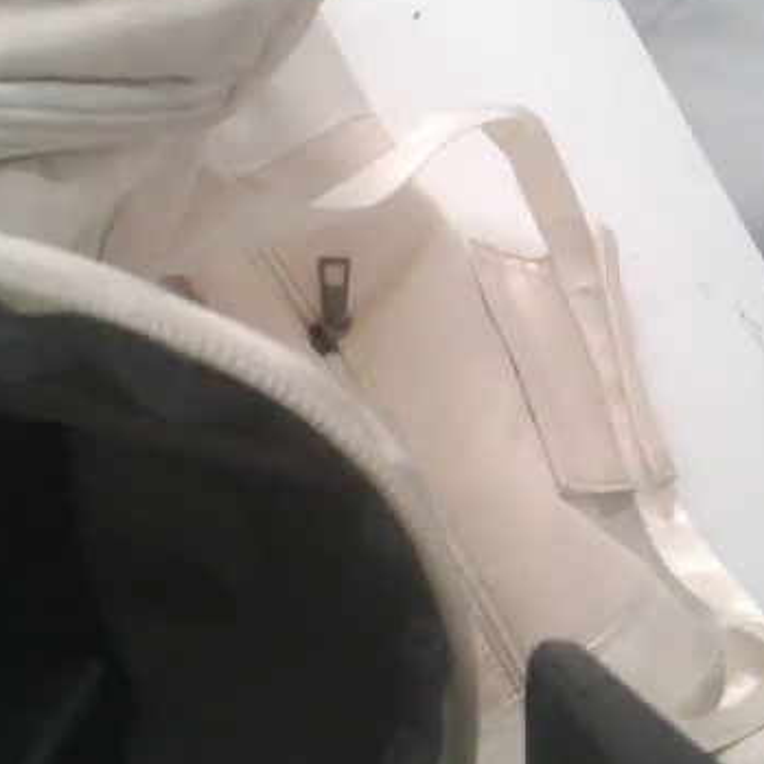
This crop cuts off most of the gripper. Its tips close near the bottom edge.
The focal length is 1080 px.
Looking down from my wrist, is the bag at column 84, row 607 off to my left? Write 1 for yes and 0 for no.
1
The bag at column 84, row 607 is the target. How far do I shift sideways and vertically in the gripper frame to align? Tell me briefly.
You'd move 6.3 centimetres to the left and 8.0 centimetres down.
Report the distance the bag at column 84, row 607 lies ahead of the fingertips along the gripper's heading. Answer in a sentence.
Counting only the direction the gripper points, the bag at column 84, row 607 is ahead of the jaw tips by 17.8 centimetres.
